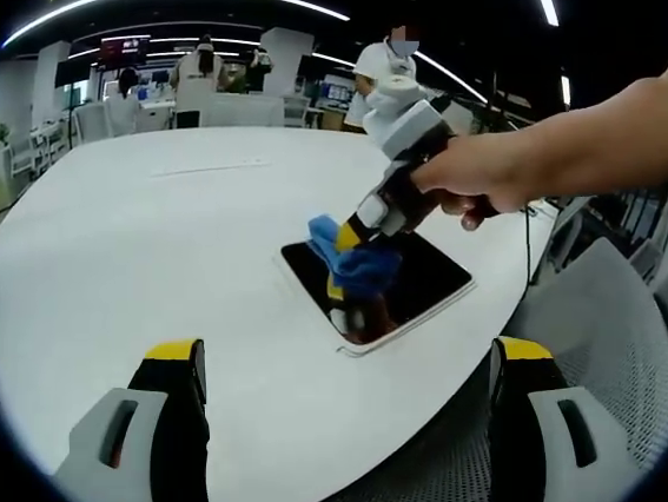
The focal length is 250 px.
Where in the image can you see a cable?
[528, 245]

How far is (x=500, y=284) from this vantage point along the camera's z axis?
0.34 m

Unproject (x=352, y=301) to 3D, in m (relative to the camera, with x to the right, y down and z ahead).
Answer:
(0.019, 0.052, 0.254)

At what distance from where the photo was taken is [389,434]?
5.73 inches

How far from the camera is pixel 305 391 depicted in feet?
0.55

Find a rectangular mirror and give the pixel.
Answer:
[428,282]

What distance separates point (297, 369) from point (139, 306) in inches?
6.60

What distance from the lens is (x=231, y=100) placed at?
3.314 feet

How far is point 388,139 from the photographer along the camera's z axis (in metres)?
0.20

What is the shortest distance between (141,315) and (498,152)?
1.103 ft

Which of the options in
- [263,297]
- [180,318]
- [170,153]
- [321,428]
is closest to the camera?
[321,428]

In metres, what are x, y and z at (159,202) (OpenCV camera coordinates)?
(-0.306, -0.082, 0.353)

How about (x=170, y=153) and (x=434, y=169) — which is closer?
(x=434, y=169)

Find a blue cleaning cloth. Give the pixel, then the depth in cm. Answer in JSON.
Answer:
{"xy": [355, 263], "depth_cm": 27.1}

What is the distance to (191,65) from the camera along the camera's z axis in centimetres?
152.8

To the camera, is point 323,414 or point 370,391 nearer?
point 323,414

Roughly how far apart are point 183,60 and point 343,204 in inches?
94.90

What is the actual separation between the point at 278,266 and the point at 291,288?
37 mm

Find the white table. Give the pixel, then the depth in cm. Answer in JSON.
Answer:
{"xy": [169, 244], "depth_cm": 27.3}

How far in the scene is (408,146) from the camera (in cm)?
19.8

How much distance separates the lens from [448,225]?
48.9 centimetres

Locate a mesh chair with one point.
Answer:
(615, 338)
